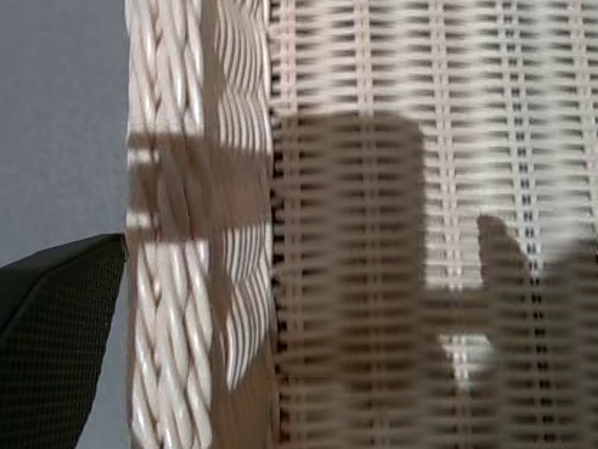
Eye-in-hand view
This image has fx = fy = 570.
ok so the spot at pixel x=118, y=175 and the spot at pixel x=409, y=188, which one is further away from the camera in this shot The spot at pixel x=118, y=175
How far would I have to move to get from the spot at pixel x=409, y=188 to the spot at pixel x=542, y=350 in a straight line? 6.5 centimeters
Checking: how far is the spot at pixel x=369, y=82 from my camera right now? 17.9 centimeters
